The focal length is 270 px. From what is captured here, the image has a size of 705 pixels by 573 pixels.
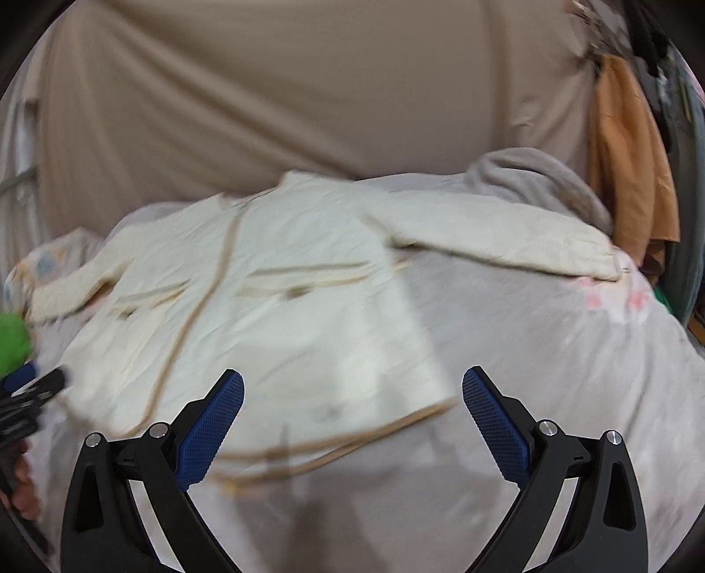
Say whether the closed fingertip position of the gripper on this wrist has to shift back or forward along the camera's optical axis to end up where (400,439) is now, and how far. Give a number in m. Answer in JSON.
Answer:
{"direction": "forward", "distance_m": 0.045}

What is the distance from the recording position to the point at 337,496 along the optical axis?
0.143 m

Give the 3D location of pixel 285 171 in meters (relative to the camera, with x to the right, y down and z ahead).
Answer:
(-0.150, -0.278, 0.548)

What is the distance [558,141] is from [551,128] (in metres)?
0.033

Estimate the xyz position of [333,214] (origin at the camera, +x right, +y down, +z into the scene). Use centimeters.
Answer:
(-2.9, -12.3, 39.4)

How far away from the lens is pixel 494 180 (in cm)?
47.1

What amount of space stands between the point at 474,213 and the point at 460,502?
401mm

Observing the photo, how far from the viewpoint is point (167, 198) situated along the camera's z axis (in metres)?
0.552

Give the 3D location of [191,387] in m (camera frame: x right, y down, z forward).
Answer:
(-0.135, 0.075, 0.191)

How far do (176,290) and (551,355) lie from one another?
0.448 m

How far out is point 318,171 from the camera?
56.1cm

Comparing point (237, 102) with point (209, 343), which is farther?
point (237, 102)

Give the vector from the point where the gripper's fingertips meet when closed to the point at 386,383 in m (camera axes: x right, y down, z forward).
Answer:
(0.023, 0.026, 0.064)

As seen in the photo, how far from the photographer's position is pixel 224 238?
0.399 m

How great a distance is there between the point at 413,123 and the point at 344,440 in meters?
0.580

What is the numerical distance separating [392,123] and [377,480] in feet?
1.937

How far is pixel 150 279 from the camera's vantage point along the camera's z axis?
1.136ft

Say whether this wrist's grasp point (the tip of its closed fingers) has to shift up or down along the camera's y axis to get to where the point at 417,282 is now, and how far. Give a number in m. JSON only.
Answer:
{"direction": "up", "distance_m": 0.054}

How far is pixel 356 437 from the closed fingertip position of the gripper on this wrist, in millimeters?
65

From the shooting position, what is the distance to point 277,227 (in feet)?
1.291

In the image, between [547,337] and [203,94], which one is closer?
[547,337]

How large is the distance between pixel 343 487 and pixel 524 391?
165 millimetres

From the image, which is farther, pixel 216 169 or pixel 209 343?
pixel 216 169

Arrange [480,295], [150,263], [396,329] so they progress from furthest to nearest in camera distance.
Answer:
[150,263]
[480,295]
[396,329]

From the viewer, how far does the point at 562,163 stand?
1.308ft

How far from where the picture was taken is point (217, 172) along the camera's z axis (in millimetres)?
523

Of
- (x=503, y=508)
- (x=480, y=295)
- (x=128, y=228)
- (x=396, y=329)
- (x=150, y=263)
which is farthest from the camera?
(x=128, y=228)
